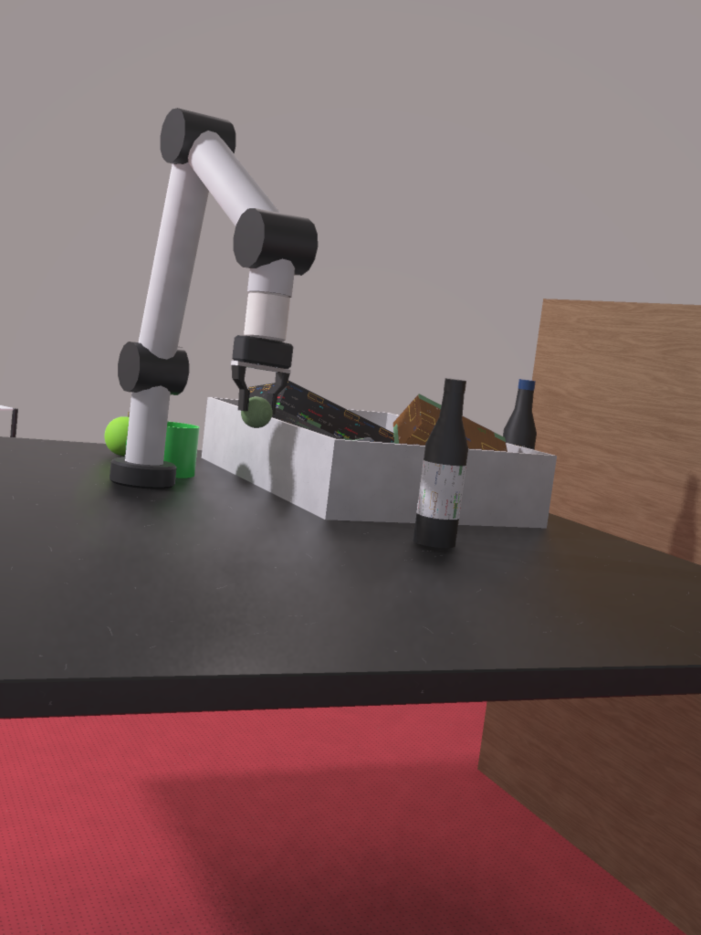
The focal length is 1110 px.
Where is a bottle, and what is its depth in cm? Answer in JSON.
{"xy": [443, 473], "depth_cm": 151.4}
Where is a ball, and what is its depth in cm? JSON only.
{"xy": [257, 413], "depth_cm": 147.9}
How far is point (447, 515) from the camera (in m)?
1.523
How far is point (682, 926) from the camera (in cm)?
206.0
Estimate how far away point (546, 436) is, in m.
2.547
